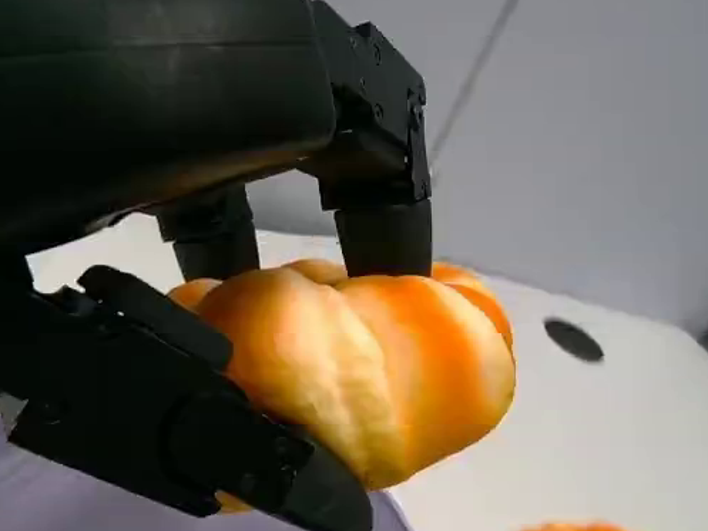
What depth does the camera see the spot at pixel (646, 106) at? 41.5 centimetres
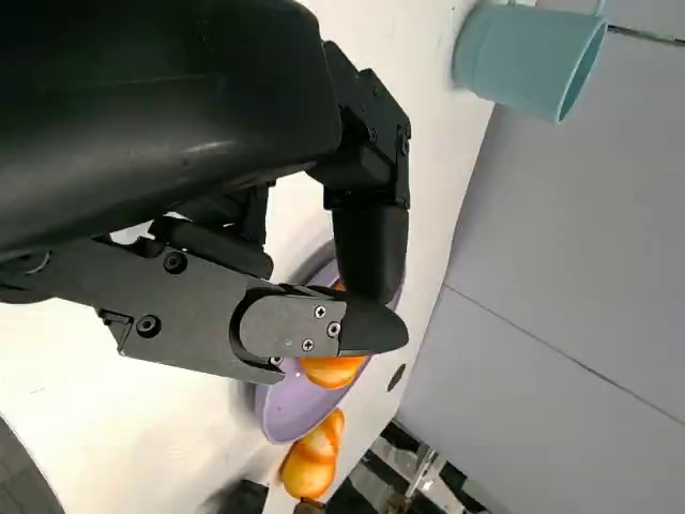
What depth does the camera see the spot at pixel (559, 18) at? 29.1 centimetres
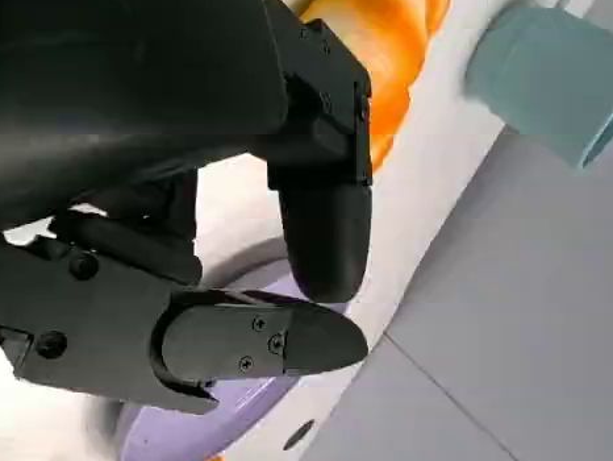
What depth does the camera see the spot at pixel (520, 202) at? 49.7 centimetres
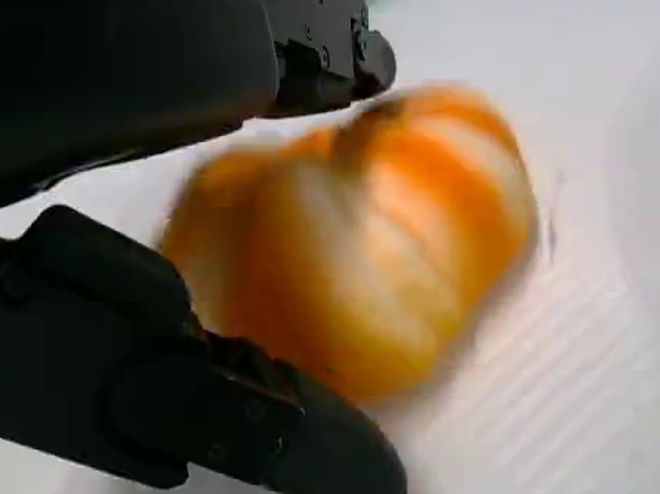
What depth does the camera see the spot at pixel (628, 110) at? 18.1 centimetres
